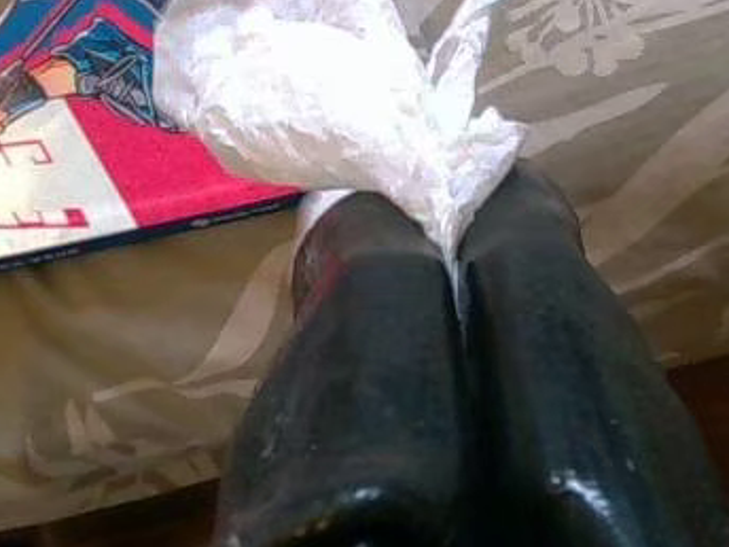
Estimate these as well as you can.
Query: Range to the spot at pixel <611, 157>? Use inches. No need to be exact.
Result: The depth is 9 in.
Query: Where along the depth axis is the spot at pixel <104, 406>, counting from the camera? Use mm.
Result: It's about 243 mm away.
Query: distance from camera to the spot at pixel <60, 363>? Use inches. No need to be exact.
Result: Estimated at 9 in.
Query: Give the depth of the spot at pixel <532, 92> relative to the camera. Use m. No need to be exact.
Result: The depth is 0.22 m.
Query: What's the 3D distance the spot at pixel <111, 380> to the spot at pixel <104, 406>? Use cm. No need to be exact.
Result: ~1 cm
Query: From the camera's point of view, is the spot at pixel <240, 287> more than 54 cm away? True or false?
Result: false
